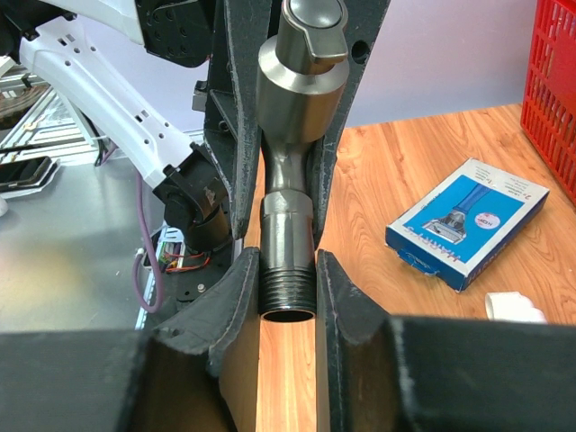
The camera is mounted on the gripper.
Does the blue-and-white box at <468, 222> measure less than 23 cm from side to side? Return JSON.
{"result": true}
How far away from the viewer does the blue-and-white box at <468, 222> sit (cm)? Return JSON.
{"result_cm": 48.2}
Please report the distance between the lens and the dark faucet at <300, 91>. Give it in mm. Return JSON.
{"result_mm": 114}
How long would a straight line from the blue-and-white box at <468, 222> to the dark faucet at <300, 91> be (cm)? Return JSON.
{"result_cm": 43.2}
